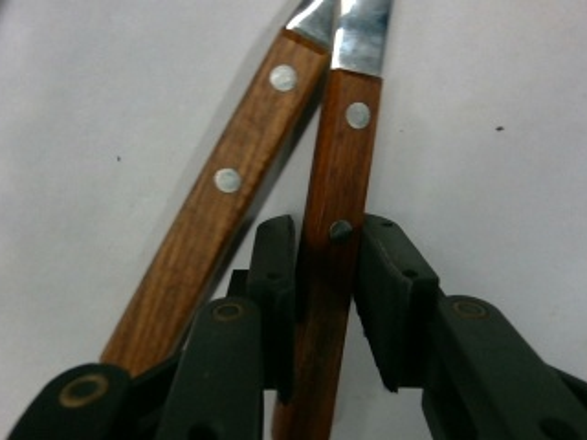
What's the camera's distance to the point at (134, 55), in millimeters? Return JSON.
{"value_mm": 101}

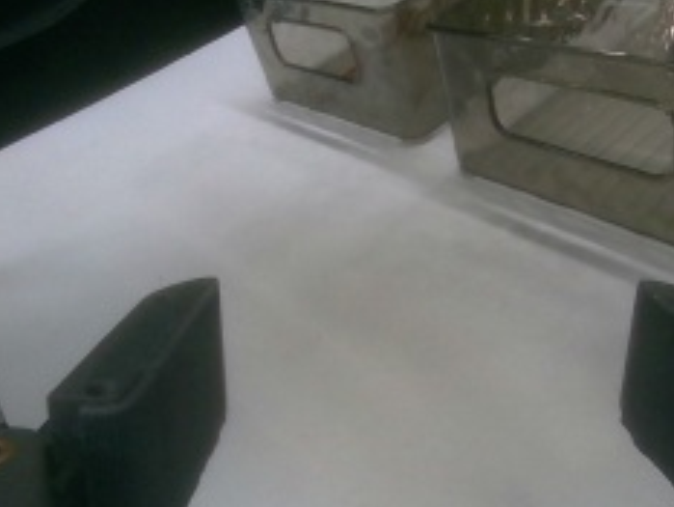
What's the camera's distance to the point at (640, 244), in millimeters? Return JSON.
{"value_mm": 247}

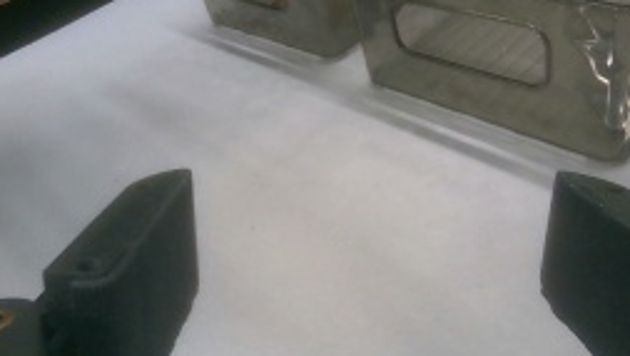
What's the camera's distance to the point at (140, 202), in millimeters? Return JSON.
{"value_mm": 88}

